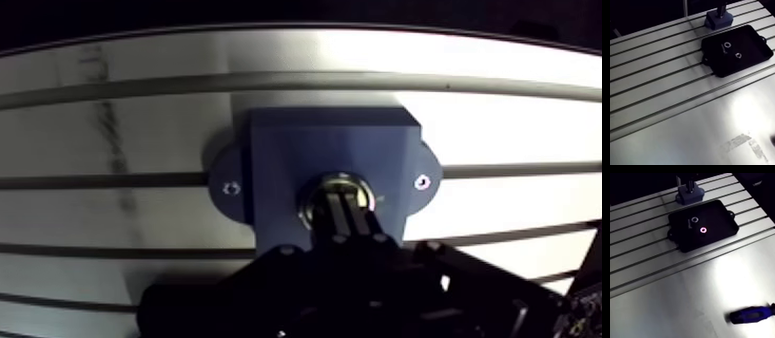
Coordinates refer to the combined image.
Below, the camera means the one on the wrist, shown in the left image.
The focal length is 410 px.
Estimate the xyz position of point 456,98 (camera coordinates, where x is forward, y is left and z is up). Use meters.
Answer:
(0.194, -0.080, 0.035)

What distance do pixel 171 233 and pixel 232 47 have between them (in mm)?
108

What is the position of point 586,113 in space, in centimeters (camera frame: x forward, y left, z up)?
(20.4, -17.9, 3.4)

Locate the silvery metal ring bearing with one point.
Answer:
[315, 192]

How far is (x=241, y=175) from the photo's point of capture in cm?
19.1

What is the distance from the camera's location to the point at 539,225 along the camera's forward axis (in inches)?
9.51

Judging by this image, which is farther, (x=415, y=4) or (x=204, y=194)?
(x=204, y=194)

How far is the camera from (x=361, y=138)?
0.173 meters

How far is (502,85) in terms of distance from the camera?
0.647 ft

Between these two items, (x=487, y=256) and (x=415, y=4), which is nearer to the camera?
(x=415, y=4)

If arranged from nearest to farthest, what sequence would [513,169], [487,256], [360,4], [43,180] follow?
1. [360,4]
2. [43,180]
3. [513,169]
4. [487,256]

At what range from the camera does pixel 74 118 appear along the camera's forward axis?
0.583ft

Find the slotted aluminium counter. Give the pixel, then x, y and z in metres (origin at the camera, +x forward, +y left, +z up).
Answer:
(54, 138), at (0.181, 0.126, 0.016)

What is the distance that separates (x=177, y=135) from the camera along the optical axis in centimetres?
18.9

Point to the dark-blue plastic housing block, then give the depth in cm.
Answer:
(284, 158), 17.3 cm

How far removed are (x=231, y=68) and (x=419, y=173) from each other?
10.6cm

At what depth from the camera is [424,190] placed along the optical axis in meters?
0.204

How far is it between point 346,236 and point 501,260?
170 mm

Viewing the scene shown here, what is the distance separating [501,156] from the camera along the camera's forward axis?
0.695 feet

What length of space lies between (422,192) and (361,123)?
2.32 inches
